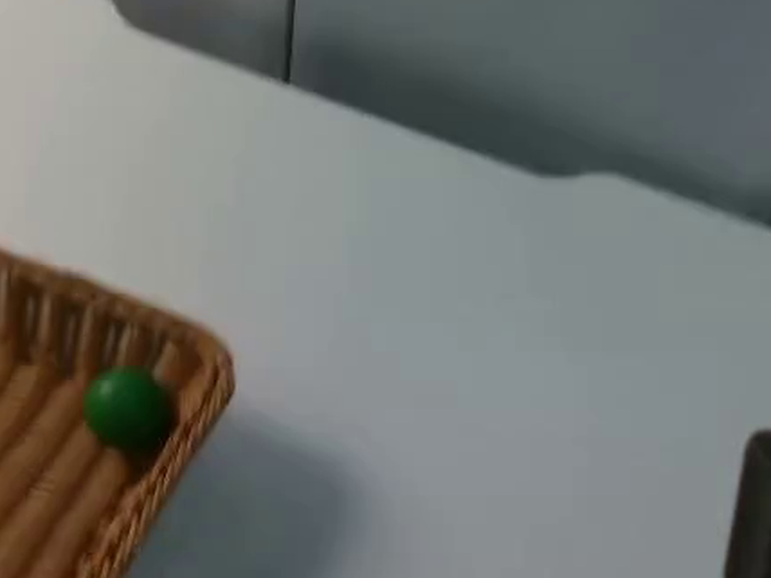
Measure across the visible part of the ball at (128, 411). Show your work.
Actual span ~ 4.3 cm
Edge pixels: (104, 445), (153, 377)
Apparent span = sqrt((153 - 104)**2 + (445 - 377)**2) = 84 px
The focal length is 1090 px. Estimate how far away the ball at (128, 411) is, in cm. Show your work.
Depth = focal length * actual span / apparent span = 1090 * 4.3 / 84 = 55.8 cm
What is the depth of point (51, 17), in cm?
83.4
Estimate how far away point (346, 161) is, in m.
0.78
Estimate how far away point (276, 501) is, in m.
0.60
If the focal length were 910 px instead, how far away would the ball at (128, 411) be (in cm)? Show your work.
Depth = focal length * actual span / apparent span = 910 * 4.3 / 84 = 46.6 cm
